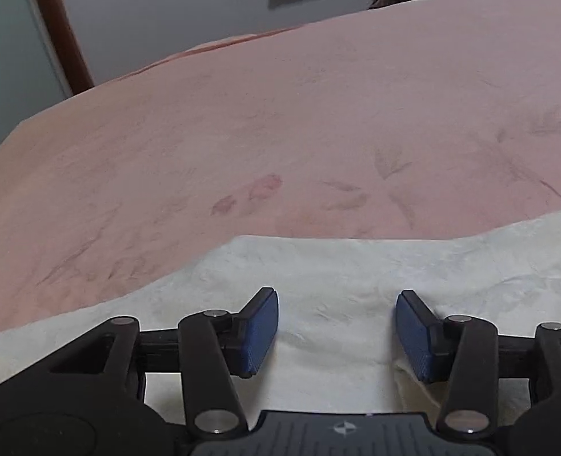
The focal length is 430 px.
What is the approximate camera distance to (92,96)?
1.893ft

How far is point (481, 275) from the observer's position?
144 millimetres

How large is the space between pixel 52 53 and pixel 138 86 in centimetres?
101.1

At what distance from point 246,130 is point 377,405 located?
10.90 inches

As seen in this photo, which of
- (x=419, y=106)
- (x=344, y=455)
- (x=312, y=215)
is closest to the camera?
(x=344, y=455)

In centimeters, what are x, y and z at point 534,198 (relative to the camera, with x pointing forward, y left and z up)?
(20.4, -13.8, 1.5)

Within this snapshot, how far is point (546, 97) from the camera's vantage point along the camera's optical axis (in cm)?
27.6

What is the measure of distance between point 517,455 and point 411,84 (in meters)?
0.345

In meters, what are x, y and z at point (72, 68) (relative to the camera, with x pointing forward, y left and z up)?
(1.326, 0.764, 0.546)

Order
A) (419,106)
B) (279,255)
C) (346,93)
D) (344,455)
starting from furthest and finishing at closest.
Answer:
(346,93) > (419,106) > (279,255) > (344,455)

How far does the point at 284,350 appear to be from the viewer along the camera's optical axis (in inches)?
5.87

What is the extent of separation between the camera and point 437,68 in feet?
1.183

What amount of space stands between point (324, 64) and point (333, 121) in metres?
0.142

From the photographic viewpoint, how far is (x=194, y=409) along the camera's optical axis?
2.75 inches

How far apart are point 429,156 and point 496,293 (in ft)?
0.482

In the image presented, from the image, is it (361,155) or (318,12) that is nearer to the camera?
(361,155)

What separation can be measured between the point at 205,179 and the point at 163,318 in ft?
0.519

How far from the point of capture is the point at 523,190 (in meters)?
0.211

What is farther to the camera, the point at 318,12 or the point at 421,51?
the point at 318,12

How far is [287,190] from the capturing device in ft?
0.897

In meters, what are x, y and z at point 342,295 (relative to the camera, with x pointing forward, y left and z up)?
(0.156, -0.023, -0.025)

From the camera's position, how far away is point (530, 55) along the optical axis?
13.37 inches

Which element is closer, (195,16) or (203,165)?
(203,165)
